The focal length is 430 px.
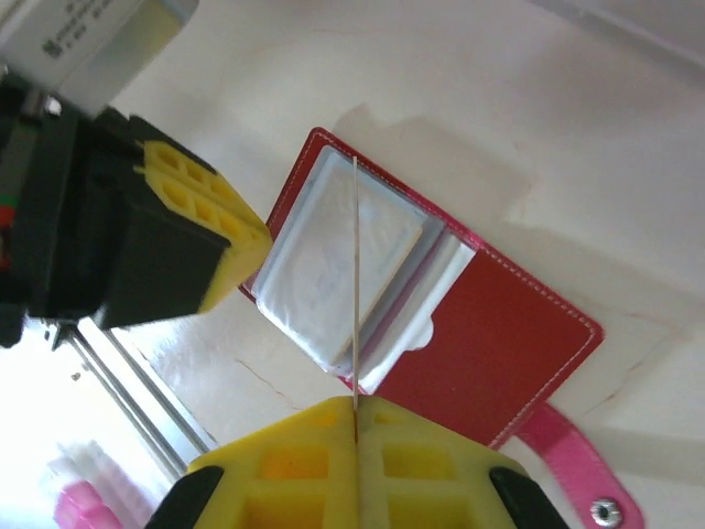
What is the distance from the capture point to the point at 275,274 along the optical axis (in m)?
0.228

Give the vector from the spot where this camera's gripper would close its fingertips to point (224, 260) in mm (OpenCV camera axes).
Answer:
(-46, -35, 60)

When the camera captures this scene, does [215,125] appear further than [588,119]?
Yes

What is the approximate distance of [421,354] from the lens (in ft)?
0.651

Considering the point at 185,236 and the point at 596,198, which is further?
the point at 596,198

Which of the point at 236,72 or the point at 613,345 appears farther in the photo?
the point at 236,72

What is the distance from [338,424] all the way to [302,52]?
197mm

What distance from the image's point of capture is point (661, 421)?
0.161 metres

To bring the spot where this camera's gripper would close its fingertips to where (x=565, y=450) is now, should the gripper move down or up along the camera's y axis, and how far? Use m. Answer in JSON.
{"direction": "down", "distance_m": 0.042}

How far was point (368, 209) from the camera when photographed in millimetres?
196

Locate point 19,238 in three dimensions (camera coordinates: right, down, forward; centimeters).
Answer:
(-8.1, -0.6, 10.4)

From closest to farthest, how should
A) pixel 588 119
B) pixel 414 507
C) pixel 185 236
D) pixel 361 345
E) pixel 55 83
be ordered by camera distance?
pixel 414 507 < pixel 55 83 < pixel 185 236 < pixel 588 119 < pixel 361 345

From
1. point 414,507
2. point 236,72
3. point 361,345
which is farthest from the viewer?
point 236,72

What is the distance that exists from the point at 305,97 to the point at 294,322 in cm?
11.5

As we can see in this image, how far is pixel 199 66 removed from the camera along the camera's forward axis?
0.828ft

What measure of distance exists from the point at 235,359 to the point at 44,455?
27.7 cm

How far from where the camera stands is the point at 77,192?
13.2 cm

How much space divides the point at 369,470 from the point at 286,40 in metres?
0.218

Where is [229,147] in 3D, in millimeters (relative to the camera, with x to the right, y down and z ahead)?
(-69, -67, 248)

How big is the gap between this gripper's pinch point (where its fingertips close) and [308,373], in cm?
15.0

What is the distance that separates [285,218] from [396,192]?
6.4 cm

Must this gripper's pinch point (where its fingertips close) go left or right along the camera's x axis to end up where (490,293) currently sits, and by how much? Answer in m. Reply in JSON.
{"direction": "right", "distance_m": 0.057}

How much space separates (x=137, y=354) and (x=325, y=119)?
0.731 ft

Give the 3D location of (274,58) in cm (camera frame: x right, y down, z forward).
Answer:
(-4.0, -10.8, 22.6)

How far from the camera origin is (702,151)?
0.146 meters

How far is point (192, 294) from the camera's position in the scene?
0.160 meters

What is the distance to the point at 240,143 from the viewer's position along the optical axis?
24.4cm
